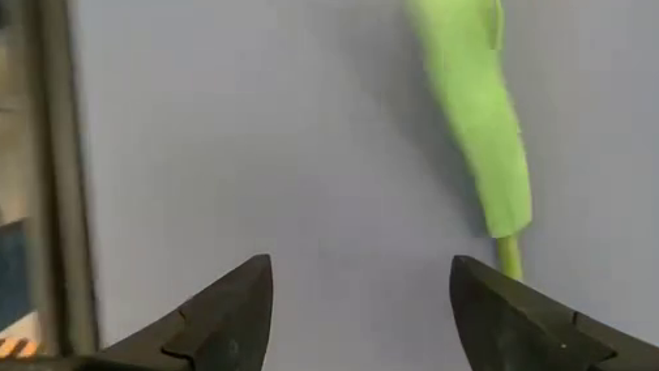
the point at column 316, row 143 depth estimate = 11.8cm
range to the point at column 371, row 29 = 11.5cm
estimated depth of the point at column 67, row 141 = 12.2cm
